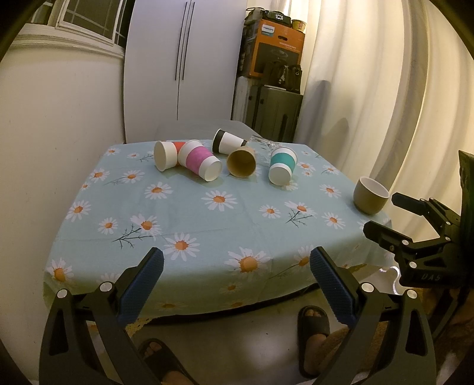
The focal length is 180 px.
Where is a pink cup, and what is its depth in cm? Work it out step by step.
Pixel: (195, 157)
Endpoints: (182, 145), (216, 178)
Span in pixels = sqrt((216 - 182)^2 + (178 - 145)^2) = 47 px
Actual span ≈ 11.0 cm
Depth = focal length * actual span / span in pixels = 180 * 11.0 / 47 = 42.1 cm
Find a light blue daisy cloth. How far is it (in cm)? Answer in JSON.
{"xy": [236, 241], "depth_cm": 28.3}
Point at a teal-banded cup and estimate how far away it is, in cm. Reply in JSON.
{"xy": [283, 159], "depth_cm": 42.6}
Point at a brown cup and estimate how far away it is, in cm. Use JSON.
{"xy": [371, 195], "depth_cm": 35.7}
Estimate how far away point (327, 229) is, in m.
0.33
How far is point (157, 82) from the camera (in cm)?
120.1
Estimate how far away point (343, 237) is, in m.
0.32
